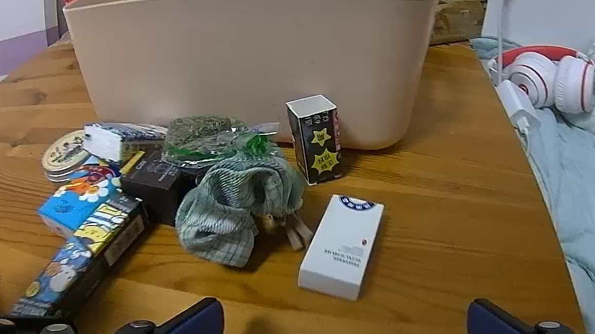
Taking the small star-printed box seen at (312, 116) as reference, the green checked cloth seen at (214, 216) appears on the left side in the photo.
The small star-printed box seen at (312, 116) is the target; the vertical direction the green checked cloth seen at (214, 216) needs to travel in the image is up.
